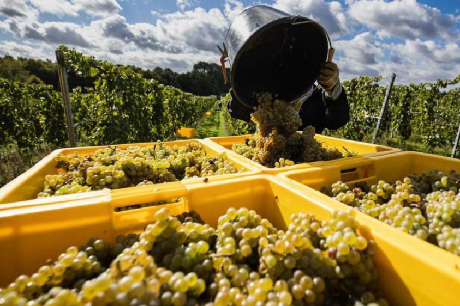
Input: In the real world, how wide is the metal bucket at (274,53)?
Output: 287 millimeters
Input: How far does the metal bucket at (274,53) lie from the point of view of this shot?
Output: 951 millimeters
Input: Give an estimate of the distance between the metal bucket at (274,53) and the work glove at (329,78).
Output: 177 millimeters
